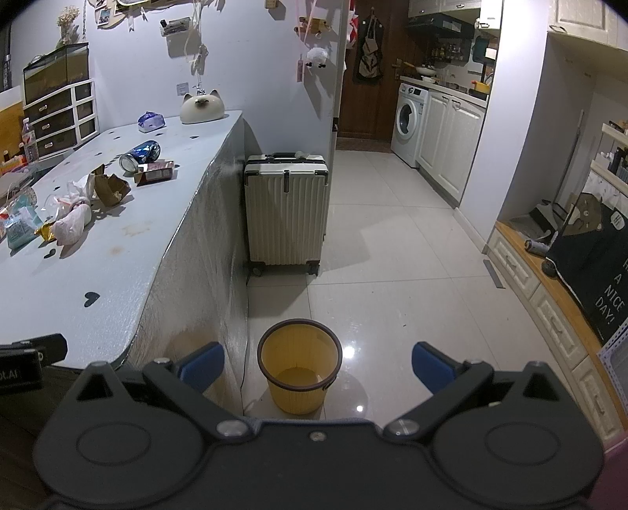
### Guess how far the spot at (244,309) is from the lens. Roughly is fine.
116 cm.

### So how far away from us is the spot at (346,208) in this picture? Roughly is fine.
199 cm.

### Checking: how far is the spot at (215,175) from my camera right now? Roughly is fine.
64 cm.

